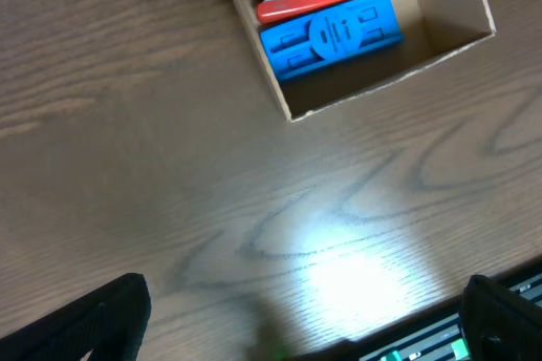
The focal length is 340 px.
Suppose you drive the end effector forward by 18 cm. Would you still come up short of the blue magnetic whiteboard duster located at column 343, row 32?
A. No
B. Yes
B
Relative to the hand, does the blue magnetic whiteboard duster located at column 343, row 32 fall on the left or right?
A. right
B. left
A
